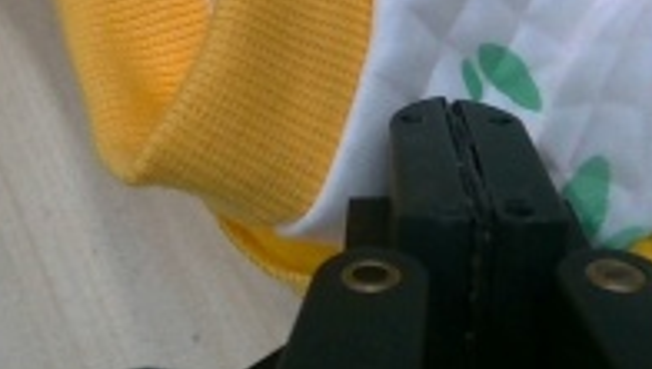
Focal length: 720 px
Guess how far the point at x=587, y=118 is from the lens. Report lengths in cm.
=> Close to 10 cm.
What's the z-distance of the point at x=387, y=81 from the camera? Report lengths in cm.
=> Somewhere near 10 cm.
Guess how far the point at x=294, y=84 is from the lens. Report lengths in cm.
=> The camera is 9 cm from the point at x=294, y=84.
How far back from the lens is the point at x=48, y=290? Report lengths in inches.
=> Around 6 in.
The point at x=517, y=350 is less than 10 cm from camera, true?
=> Yes
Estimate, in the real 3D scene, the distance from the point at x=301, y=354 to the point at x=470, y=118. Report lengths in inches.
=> Best guess: 2 in.
